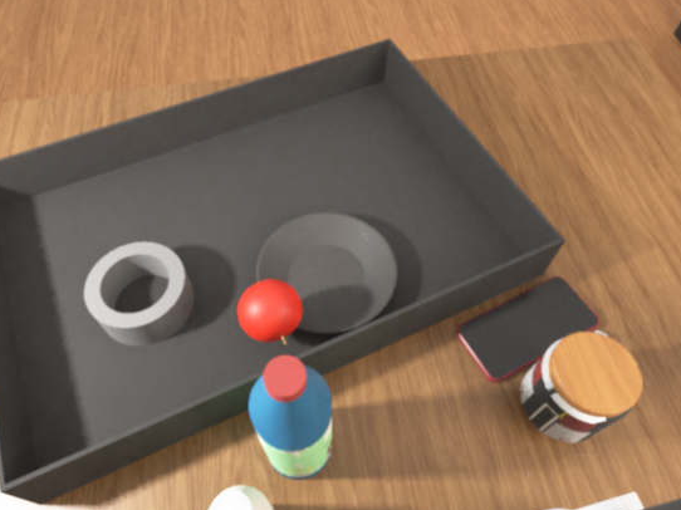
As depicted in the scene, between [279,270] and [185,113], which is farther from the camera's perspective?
[185,113]

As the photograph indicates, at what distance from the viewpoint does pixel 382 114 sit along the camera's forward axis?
803mm

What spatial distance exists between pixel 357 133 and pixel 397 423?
0.420 metres

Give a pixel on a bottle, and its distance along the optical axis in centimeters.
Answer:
[293,417], 39.2 centimeters

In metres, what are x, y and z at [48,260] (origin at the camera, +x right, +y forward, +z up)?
(-0.364, 0.656, -0.007)

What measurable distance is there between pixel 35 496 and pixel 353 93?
0.658 meters

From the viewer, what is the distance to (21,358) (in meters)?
0.586

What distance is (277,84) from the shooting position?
0.752m

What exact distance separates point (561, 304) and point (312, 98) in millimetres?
455

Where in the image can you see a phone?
(525, 328)

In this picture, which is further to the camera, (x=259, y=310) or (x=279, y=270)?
(x=279, y=270)

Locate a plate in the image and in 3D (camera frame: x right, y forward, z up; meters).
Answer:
[331,269], at (-0.012, 0.650, -0.017)

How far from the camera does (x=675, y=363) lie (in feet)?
1.965

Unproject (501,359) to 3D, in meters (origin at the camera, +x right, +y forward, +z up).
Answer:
(0.177, 0.589, -0.115)

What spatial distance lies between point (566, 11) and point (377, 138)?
1710mm

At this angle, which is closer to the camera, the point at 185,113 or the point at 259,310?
the point at 259,310

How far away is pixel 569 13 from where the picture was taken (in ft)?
6.779

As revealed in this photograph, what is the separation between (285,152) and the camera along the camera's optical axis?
0.759 m

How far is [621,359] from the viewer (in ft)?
1.638

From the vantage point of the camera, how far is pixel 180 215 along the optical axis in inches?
27.41
